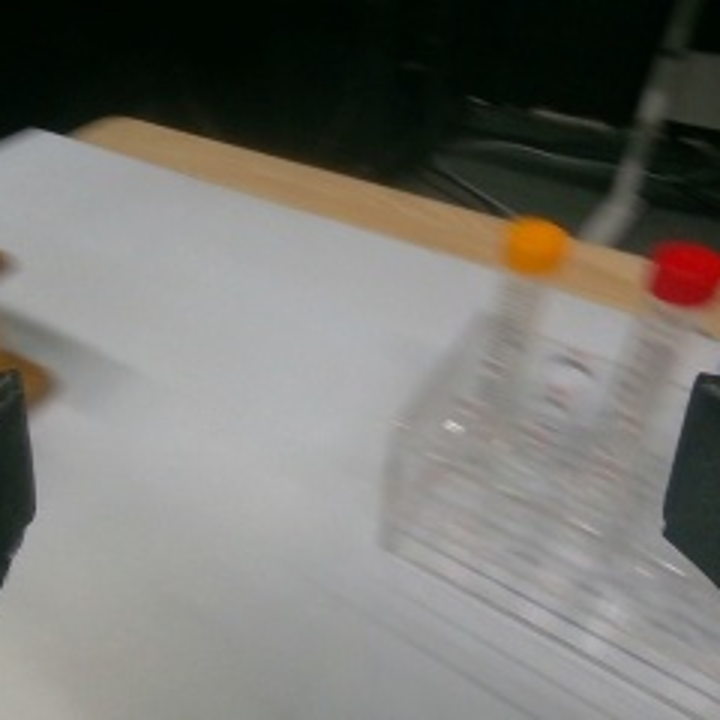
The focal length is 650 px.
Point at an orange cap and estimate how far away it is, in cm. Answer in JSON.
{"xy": [535, 247], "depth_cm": 21.4}
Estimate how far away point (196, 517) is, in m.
0.283
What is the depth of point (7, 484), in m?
0.081
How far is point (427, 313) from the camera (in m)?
0.381
